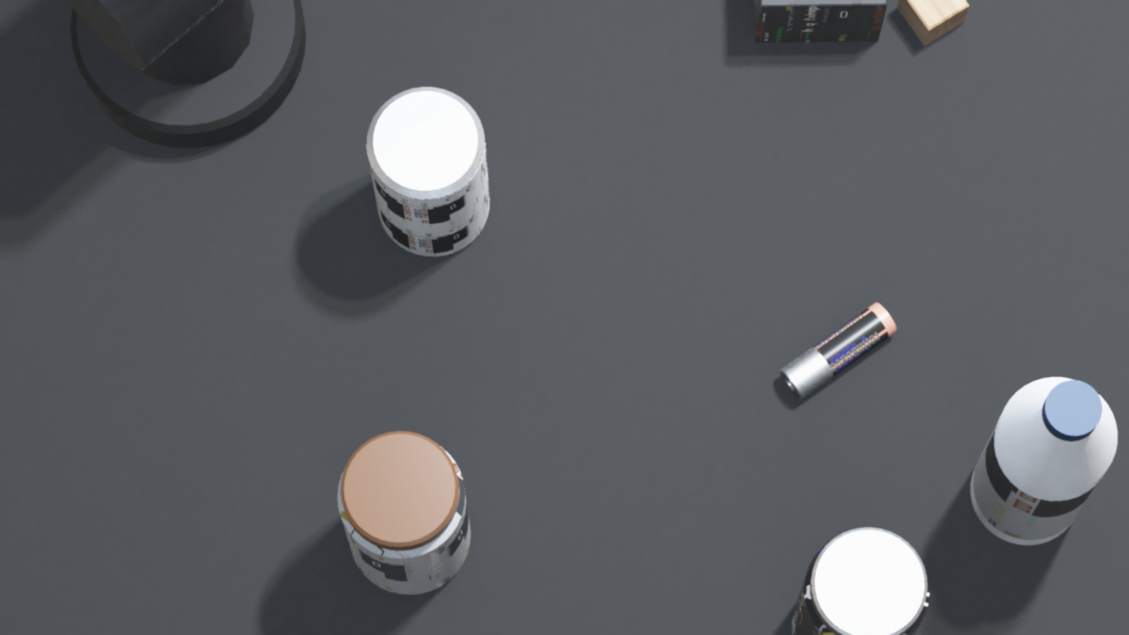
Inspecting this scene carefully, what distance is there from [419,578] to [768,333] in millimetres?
258

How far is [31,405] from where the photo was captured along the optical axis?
6.656ft

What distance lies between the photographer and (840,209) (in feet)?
6.755

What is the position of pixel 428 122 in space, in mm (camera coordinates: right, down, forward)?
(-76, -109, 1945)

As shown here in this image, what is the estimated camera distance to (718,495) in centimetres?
201.4

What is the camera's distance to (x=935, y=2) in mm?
2062

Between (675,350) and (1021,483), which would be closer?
(1021,483)

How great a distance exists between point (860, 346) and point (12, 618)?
1.680 feet

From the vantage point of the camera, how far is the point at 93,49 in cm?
205.0

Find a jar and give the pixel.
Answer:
[863, 587]

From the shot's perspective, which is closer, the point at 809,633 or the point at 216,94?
the point at 809,633

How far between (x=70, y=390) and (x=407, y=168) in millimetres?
254

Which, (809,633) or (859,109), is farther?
(859,109)

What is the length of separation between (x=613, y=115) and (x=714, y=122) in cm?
6.1

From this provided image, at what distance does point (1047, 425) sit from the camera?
182.7 cm

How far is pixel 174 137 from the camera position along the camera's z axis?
6.716 ft

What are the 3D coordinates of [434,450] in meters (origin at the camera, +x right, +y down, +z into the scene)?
(-0.070, 0.072, 1.887)

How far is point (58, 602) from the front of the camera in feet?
6.555
